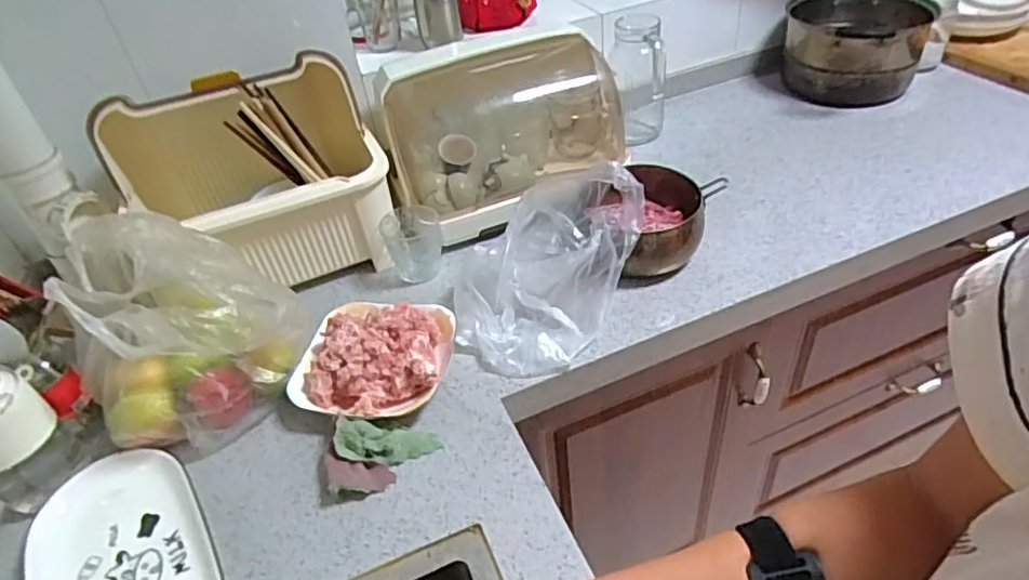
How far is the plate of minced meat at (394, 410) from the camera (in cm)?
74.7
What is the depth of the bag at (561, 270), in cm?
78.4
